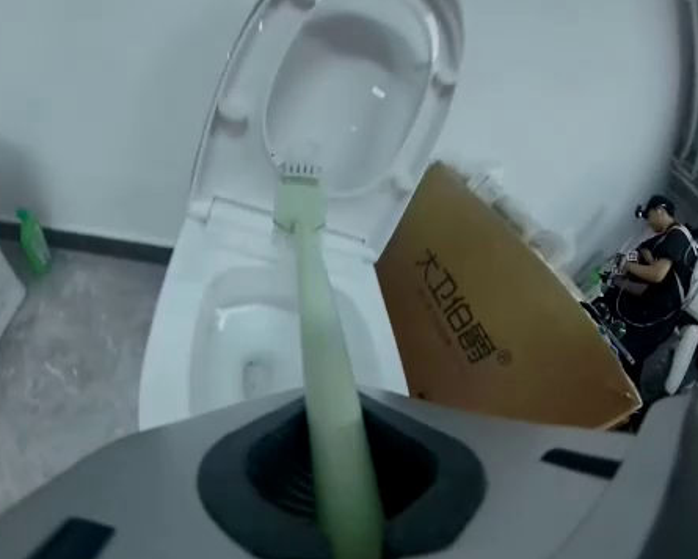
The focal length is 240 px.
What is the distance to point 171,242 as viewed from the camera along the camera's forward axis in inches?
24.89

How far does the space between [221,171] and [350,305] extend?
307mm

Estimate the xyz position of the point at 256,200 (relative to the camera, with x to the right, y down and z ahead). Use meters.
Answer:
(-0.154, -0.133, 0.366)

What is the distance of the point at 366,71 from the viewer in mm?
320

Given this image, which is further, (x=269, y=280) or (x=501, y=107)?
(x=501, y=107)

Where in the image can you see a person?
[658,270]

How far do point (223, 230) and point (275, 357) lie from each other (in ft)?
0.983

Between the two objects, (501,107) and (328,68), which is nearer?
(328,68)

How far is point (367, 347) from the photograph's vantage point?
0.372m

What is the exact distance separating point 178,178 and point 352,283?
1.761 ft

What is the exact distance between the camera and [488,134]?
0.662m

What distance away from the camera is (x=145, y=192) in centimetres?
49.2

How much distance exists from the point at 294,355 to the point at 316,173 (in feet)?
1.312

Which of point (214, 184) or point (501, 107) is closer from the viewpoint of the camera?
point (214, 184)

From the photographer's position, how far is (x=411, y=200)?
76.1cm

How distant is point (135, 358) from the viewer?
46.9cm

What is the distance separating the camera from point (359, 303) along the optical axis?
16.25 inches

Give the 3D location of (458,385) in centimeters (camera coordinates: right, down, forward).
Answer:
(27.4, 26.2, 53.7)
